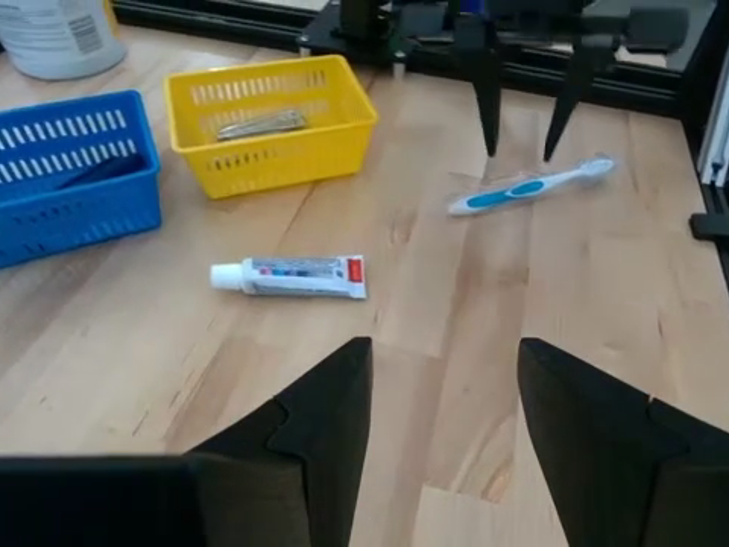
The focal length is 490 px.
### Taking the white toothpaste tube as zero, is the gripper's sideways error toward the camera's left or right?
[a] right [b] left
a

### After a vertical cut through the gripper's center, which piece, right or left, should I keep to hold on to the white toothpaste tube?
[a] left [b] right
a

